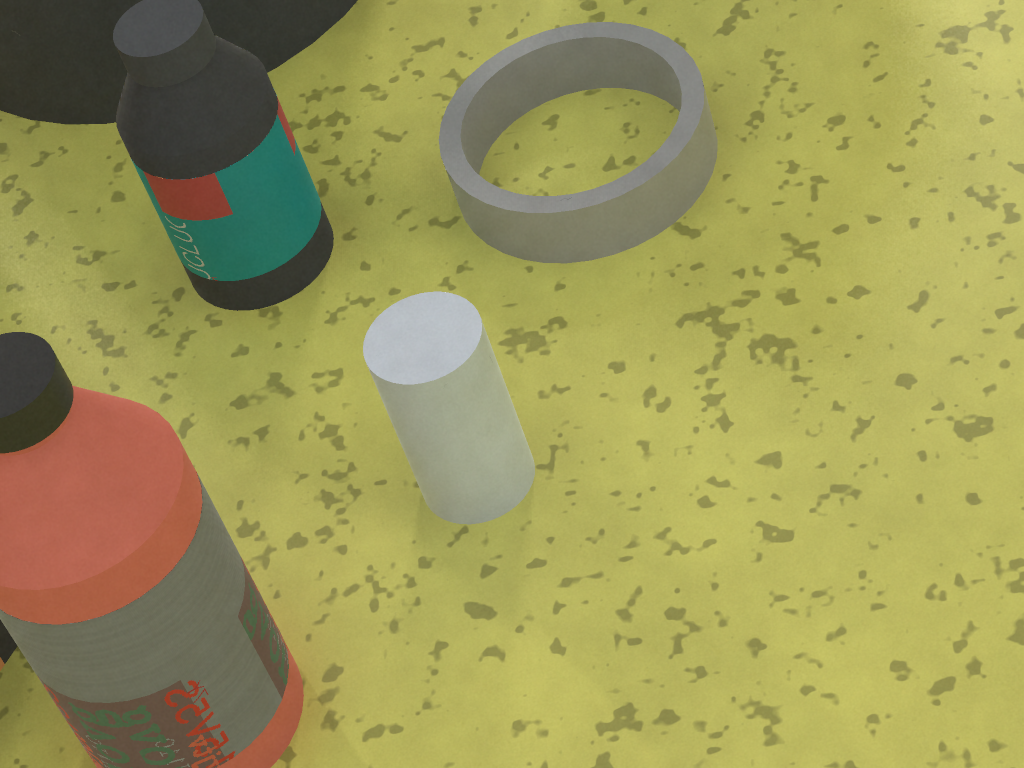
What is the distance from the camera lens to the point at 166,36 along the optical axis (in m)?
0.839

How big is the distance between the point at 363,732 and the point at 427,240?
198 millimetres

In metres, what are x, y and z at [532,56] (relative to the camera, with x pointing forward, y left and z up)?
(0.922, -0.007, 0.113)

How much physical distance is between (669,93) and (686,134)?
0.150 ft

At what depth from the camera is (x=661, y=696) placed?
0.760 meters

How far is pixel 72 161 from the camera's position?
979mm

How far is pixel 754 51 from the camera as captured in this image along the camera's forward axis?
929 millimetres

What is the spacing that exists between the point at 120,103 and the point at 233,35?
111 millimetres

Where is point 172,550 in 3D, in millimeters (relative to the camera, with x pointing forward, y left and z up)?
(709, 90, -44)

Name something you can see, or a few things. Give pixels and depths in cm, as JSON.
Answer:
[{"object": "bottle", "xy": [218, 159], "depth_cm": 85.5}]

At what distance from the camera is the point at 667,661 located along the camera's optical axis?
2.518ft

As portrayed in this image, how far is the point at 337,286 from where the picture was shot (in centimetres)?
90.2

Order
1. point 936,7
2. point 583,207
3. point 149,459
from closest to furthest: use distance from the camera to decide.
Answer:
point 149,459 → point 583,207 → point 936,7

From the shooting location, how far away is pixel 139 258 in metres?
0.936

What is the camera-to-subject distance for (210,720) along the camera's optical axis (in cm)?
74.9

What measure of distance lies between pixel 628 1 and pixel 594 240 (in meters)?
0.127

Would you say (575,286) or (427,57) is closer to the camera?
(575,286)

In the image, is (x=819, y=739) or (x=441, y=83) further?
(x=441, y=83)
